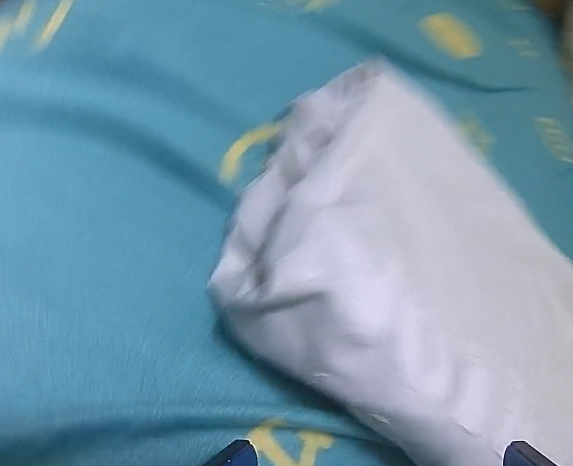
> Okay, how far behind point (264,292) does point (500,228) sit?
108 millimetres
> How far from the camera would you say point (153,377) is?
165 millimetres
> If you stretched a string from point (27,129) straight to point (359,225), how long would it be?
148 millimetres
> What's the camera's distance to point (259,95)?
267 millimetres
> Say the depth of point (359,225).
208 millimetres
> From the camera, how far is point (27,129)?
186 millimetres
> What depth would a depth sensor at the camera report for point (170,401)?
163 millimetres
